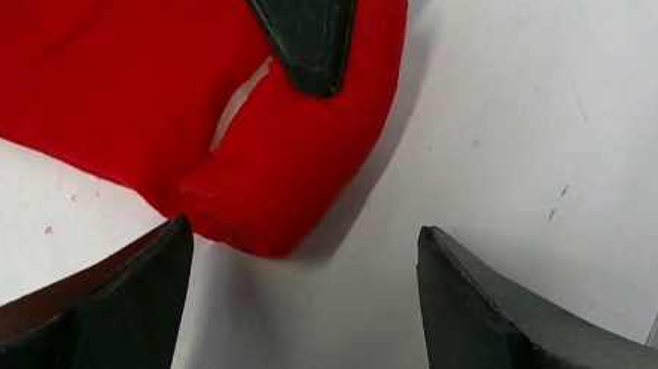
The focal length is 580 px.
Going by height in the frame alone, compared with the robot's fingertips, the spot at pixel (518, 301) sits lower.
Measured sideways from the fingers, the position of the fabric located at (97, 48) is 71 mm left.
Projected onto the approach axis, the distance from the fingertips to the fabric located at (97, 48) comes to 72 mm.
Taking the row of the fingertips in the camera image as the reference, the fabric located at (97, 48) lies above it.
